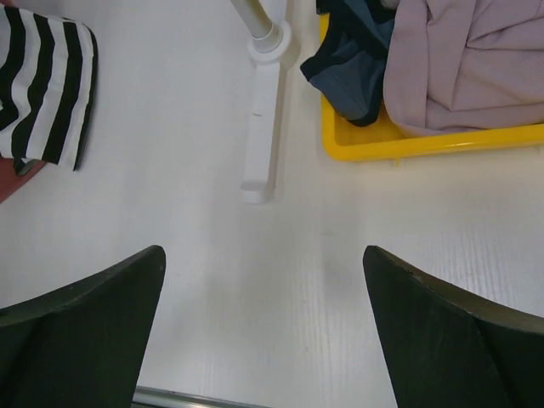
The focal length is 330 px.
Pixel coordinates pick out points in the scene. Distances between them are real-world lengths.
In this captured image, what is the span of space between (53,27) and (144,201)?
0.303 m

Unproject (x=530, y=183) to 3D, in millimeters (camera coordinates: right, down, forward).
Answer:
(228, -21, 290)

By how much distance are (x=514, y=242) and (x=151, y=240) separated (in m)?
0.377

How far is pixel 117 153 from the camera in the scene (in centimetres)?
44.9

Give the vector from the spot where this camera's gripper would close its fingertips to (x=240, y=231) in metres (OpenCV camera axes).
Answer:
(-0.032, 0.007, 0.221)

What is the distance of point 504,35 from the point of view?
10.29 inches

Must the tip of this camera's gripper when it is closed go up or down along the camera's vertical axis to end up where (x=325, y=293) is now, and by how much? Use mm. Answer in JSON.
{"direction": "down", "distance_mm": 66}

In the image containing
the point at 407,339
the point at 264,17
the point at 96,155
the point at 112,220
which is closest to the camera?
the point at 407,339

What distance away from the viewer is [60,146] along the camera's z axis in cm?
45.2

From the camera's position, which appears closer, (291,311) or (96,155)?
(291,311)

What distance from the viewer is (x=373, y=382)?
0.302m

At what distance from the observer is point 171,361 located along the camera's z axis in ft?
1.211

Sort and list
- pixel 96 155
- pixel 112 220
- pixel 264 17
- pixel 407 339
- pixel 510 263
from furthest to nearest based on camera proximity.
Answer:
pixel 96 155
pixel 112 220
pixel 264 17
pixel 510 263
pixel 407 339

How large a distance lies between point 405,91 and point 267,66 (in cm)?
15.8

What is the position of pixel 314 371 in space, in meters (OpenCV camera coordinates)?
(0.041, 0.159, 0.320)

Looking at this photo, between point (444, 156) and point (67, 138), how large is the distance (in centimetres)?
47.3

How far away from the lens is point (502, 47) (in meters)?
0.264

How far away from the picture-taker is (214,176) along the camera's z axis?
39.3 centimetres

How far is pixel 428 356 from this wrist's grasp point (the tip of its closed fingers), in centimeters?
7.8

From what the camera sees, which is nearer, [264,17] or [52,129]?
[264,17]

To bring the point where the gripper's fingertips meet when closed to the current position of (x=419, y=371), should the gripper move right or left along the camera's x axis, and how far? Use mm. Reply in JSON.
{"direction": "right", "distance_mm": 47}

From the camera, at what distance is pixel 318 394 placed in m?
0.315

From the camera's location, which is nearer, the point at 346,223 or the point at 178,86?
the point at 346,223

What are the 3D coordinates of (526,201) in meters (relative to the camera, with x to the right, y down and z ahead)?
(0.223, -0.005, 0.288)

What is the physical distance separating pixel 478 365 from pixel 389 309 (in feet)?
0.167

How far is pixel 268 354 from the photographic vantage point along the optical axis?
33.7 cm

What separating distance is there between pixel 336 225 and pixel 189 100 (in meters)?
0.246
